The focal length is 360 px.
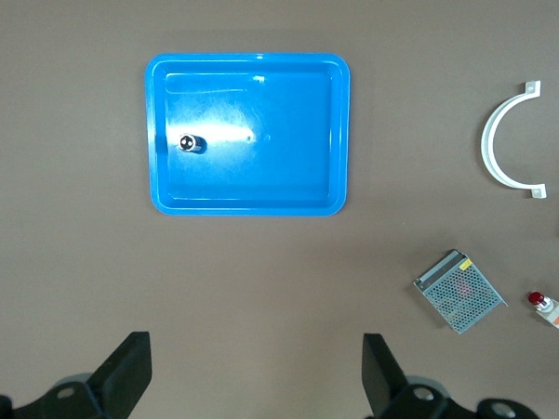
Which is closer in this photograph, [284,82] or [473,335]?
[284,82]

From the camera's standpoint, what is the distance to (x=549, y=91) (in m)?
0.616

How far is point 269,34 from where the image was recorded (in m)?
0.605

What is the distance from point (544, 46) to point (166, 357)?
869 mm

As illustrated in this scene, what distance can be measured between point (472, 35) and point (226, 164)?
1.531 feet

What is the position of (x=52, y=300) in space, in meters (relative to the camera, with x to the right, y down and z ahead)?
(-0.430, 0.173, 0.673)

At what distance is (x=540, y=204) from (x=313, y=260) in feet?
1.380

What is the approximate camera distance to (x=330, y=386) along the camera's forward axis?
69.7 cm

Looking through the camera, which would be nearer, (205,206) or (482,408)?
(482,408)

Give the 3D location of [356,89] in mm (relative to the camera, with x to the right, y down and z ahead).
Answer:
(131, -204, 617)

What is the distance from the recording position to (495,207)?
64.5 cm

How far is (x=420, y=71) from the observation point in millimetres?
612

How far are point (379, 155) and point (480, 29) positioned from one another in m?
0.263

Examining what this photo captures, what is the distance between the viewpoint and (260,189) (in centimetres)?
64.1

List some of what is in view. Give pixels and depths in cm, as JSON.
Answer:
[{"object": "tray", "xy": [259, 176], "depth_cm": 63.9}]

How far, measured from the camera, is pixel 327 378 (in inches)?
27.33

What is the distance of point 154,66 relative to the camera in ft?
1.926

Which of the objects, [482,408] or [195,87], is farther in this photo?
[195,87]
